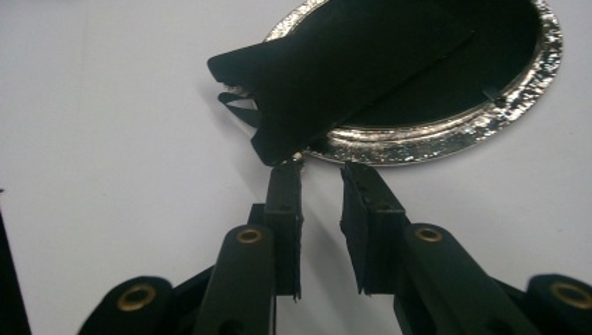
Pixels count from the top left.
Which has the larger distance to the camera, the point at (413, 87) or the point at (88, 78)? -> The point at (88, 78)
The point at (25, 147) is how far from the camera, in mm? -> 147 millimeters
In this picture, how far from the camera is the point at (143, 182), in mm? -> 136 millimeters
